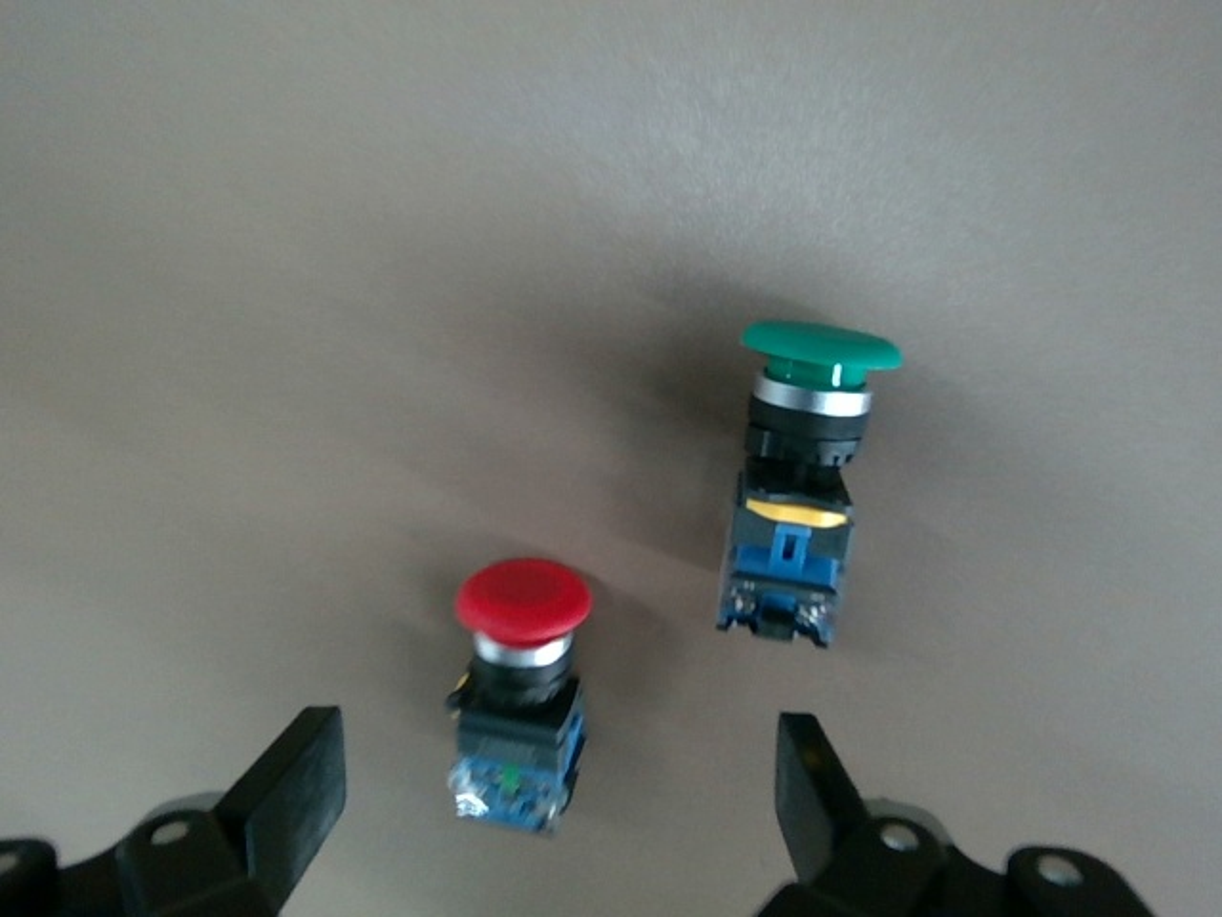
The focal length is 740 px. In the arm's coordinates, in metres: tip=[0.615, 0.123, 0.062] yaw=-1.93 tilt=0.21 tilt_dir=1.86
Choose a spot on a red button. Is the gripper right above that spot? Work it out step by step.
Red button: pixel (520, 673)
Spot straight below the gripper: (617, 597)
Error right in the picture ~ -0.024 m
Error up in the picture ~ -0.011 m
Picture right, in the arm's axes = (cos(yaw), sin(yaw)) = (cos(-1.93), sin(-1.93)) = (-0.352, -0.936)
Picture up, in the arm's axes = (-sin(yaw), cos(yaw)) = (0.936, -0.352)
Move = error right * picture right + error up * picture up = -0.024 * (-0.352, -0.936) + (-0.011) * (0.936, -0.352) = (-0.002, 0.026) m
Target = tip + move = (0.615, 0.123) + (-0.002, 0.026) = (0.613, 0.149) m
Length of the move = sqrt((-0.002)**2 + 0.026**2) = 0.026 m
Lined up (within 0.02 m)? 0.026 >= 0.02, so no
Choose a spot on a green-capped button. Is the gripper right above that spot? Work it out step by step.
Green-capped button: pixel (812, 459)
Spot straight below the gripper: (617, 597)
Error right in the picture ~ 0.053 m
Error up in the picture ~ 0.054 m
Picture right, in the arm's axes = (cos(yaw), sin(yaw)) = (cos(-1.93), sin(-1.93)) = (-0.352, -0.936)
Picture up, in the arm's axes = (-sin(yaw), cos(yaw)) = (0.936, -0.352)
Move = error right * picture right + error up * picture up = 0.053 * (-0.352, -0.936) + 0.054 * (0.936, -0.352) = (0.032, -0.069) m
Target = tip + move = (0.615, 0.123) + (0.032, -0.069) = (0.647, 0.054) m
Length of the move = sqrt(0.032**2 + (-0.069)**2) = 0.076 m
Lined up (within 0.02 m)? 0.076 >= 0.02, so no
